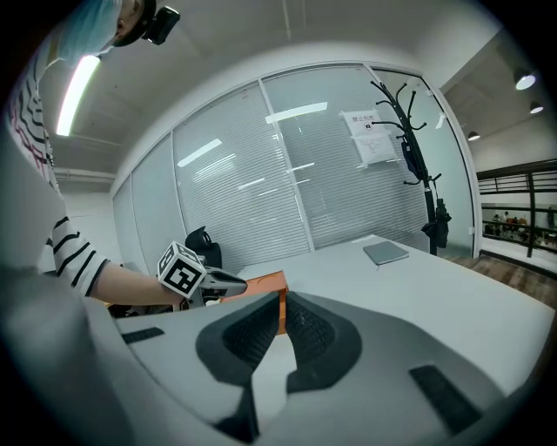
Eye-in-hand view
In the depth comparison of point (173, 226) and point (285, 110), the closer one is point (285, 110).
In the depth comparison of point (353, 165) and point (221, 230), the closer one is point (353, 165).
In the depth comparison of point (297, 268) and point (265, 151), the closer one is point (297, 268).
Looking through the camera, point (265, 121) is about 91.7 centimeters away.
